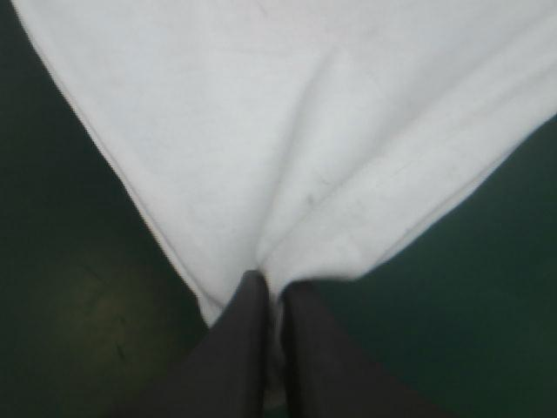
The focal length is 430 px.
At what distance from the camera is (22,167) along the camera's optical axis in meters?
0.200

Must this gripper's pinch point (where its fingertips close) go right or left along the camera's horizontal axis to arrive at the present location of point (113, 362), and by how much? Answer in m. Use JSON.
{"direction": "left", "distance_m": 0.076}

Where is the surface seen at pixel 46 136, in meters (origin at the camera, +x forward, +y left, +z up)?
(0.201, 0.105, 0.024)

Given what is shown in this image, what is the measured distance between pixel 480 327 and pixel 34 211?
214 millimetres

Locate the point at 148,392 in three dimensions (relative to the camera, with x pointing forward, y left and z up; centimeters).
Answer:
(6.4, 1.9, -3.0)

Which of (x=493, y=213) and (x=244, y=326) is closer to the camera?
(x=244, y=326)

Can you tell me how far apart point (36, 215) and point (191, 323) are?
8.8 cm

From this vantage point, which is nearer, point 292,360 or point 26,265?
point 292,360

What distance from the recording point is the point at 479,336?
0.203 meters

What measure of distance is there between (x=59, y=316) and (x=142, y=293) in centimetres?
3.9

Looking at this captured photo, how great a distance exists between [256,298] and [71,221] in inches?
5.42

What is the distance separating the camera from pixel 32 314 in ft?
0.660

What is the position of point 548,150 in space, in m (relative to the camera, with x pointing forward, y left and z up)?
(0.203, -0.128, 0.017)

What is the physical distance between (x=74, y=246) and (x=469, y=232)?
0.184 metres

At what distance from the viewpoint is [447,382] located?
20.3cm

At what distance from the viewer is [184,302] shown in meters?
0.201

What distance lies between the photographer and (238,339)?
3.20 inches

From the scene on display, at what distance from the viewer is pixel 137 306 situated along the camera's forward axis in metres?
0.202

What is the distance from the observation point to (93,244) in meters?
0.202

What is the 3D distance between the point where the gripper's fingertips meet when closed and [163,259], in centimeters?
9.7

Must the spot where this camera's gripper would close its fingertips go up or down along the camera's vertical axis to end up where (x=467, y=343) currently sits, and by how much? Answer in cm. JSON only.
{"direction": "down", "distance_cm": 4.1}

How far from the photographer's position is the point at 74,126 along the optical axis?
0.201m

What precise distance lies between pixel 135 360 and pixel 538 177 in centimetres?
20.6

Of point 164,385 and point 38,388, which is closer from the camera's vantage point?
point 164,385

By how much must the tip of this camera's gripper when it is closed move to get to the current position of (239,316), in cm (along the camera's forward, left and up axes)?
(-3.0, 0.9, 0.5)
